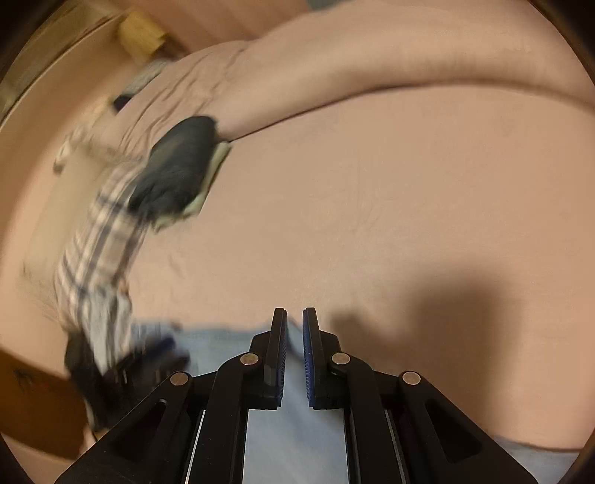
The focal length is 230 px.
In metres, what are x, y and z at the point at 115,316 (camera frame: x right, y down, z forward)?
(-0.390, 0.131, 0.372)

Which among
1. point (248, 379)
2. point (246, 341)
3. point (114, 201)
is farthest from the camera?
point (114, 201)

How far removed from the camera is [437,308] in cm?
13.2

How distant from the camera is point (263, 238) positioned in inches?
10.26

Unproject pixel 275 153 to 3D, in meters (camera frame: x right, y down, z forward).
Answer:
(-0.031, -0.160, 0.335)

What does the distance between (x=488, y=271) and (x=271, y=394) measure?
159 millimetres

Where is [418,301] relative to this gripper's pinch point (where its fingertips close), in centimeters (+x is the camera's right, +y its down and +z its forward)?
(8.6, -0.4, 1.4)

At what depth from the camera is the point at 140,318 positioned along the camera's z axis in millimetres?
368

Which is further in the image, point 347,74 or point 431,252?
point 347,74

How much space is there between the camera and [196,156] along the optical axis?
348 mm

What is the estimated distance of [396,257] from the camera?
0.547 feet

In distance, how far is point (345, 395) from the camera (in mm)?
66

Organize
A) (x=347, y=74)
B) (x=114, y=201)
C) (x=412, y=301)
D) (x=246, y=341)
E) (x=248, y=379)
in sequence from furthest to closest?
1. (x=114, y=201)
2. (x=347, y=74)
3. (x=246, y=341)
4. (x=412, y=301)
5. (x=248, y=379)

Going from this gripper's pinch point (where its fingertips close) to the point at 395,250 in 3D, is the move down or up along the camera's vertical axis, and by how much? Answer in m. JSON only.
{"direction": "up", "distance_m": 0.041}

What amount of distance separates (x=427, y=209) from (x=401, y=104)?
174mm

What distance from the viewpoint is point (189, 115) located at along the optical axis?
567 mm

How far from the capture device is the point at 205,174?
36.6 cm

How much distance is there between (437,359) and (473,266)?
7.0 cm

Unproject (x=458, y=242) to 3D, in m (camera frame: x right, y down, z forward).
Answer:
(0.124, -0.010, 0.141)

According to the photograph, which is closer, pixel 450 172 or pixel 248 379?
pixel 248 379

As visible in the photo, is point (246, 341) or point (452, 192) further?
point (246, 341)

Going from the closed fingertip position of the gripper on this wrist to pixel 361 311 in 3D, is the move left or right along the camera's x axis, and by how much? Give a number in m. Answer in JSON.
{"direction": "right", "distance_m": 0.049}

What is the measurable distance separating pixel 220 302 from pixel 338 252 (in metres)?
0.148

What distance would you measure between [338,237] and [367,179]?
7.0 centimetres

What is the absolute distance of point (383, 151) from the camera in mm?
218

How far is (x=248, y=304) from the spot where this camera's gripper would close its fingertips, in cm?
11.1

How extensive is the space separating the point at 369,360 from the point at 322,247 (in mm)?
108
